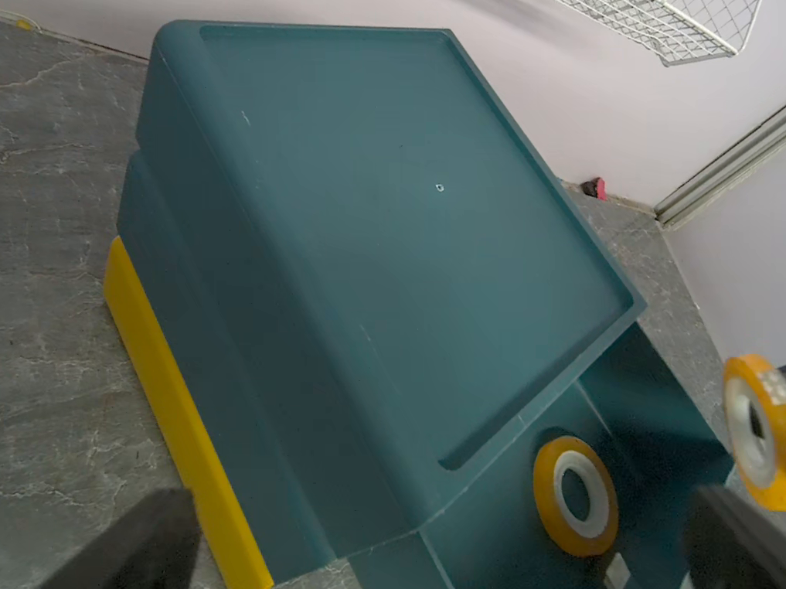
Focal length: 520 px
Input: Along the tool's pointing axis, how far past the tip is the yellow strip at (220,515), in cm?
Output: 12.3
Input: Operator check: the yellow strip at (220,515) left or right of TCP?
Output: left
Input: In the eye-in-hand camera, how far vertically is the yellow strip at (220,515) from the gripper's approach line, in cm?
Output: down by 17.5
